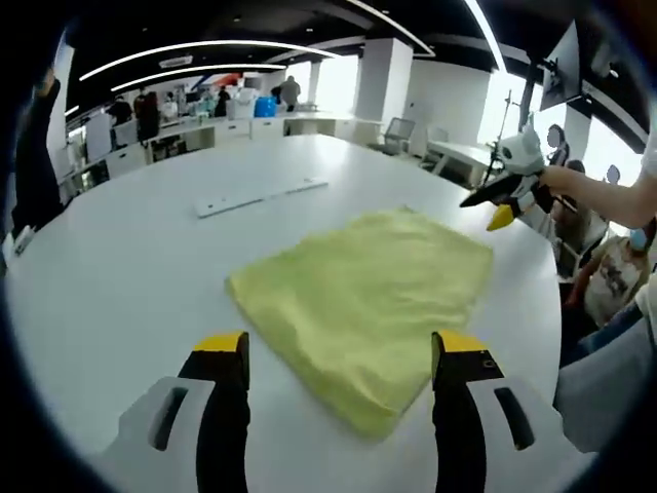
**Is the surface at (269, 80) at less than 1000 centimetres from the camera? Answer yes or no.**
Yes.

**Is the surface at (359, 325) nearer than 30 centimetres to the camera or not? Answer yes or no.**
Yes.

**How far back from the lens is the surface at (472, 100)? Use cm.**
~298.3 centimetres.

**How far from the camera would you say the surface at (400, 367) is? Use cm.**
~16.2 centimetres.

**what is distance of the surface at (185, 131) to the camera
Use cm.**
~151.2 centimetres.

**What's the depth to the surface at (331, 176)? Use cm.**
~53.4 centimetres.

**What distance is the surface at (227, 325) from the camera at? Use cm.**
~18.5 centimetres.

